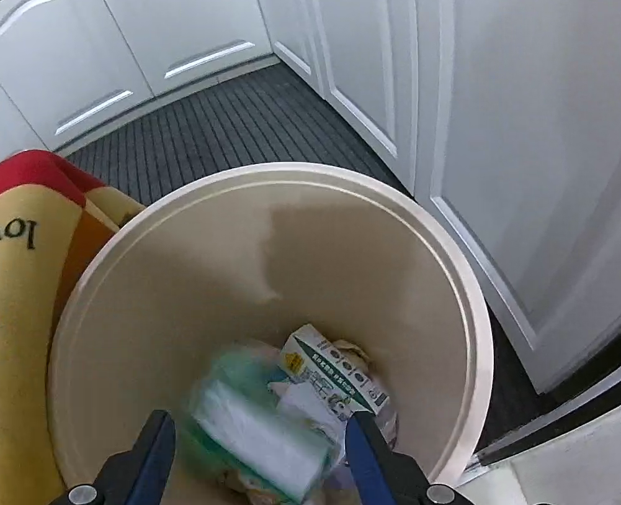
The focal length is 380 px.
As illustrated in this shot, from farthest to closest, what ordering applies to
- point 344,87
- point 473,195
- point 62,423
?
point 344,87, point 473,195, point 62,423

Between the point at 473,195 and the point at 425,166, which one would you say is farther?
the point at 425,166

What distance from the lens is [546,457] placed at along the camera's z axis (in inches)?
16.32

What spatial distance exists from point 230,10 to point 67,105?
667mm

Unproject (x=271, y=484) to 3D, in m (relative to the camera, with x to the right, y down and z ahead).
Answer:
(-0.031, 0.212, 0.304)

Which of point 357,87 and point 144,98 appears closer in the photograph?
point 357,87

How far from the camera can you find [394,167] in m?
0.80

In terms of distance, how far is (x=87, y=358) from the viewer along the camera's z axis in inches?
8.70

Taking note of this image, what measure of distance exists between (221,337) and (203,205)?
15.4cm

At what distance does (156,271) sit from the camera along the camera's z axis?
0.28 m

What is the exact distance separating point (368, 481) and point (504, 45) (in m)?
0.44

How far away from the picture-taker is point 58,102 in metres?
1.09

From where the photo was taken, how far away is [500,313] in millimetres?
561

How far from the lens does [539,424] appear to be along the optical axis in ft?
1.11

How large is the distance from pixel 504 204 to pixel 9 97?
4.845ft

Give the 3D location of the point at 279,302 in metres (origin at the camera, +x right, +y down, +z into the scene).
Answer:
(-0.030, 0.049, 0.375)

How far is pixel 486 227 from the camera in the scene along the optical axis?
55.2 centimetres

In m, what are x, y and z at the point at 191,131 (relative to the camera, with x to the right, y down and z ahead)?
(-0.367, -0.401, 1.156)

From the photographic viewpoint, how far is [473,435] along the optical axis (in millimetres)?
150

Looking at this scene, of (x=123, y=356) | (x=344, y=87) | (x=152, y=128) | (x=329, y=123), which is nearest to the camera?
(x=123, y=356)

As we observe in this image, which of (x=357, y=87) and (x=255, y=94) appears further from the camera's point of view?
(x=255, y=94)

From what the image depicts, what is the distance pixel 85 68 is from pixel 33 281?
1253 millimetres

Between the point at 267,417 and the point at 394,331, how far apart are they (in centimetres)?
13.7
